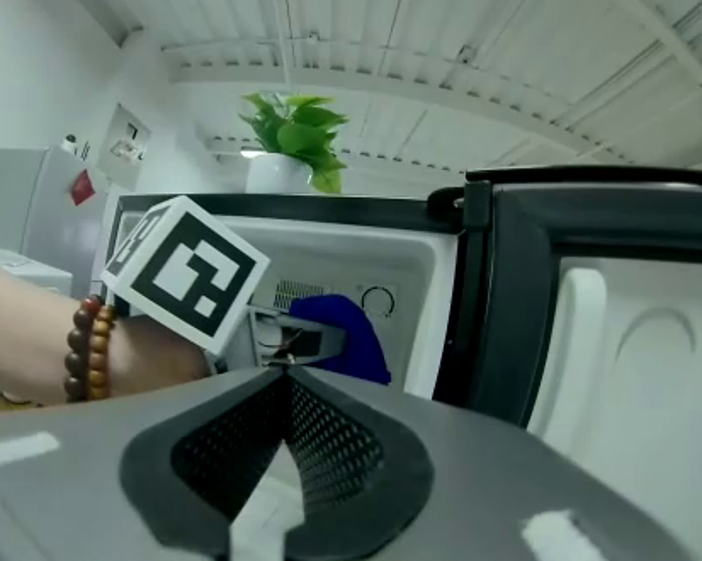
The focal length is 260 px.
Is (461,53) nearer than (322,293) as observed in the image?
No

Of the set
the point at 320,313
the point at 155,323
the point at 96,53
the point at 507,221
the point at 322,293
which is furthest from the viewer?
the point at 96,53

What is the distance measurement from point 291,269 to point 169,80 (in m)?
2.814

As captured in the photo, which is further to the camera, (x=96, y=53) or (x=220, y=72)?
(x=220, y=72)

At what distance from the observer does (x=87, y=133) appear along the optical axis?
101.7 centimetres

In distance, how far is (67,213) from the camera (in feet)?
2.503

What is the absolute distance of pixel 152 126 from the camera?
1650 millimetres

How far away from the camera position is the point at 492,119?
207.4cm

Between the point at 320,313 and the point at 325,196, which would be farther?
the point at 320,313

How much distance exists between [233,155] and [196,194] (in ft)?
13.004

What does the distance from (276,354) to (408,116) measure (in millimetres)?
2981

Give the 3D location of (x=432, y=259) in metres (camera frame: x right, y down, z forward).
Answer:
(0.052, -0.013, 0.167)

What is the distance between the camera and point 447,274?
0.159 meters

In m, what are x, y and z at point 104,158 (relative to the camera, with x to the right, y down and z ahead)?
(-1.837, -0.889, 1.230)

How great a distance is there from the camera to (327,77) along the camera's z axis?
1836 mm

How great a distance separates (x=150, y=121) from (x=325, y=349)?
8.900 feet

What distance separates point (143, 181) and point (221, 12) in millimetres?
1654

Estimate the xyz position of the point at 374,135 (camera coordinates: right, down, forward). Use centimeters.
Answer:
(36.1, -178.0, 293.1)

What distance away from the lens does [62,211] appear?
729 millimetres

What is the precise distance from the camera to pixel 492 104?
204.1 centimetres

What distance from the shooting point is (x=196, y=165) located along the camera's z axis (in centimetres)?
273.9

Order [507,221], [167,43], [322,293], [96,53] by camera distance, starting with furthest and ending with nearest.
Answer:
[167,43] → [96,53] → [322,293] → [507,221]

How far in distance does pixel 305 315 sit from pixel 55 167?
1.458 m
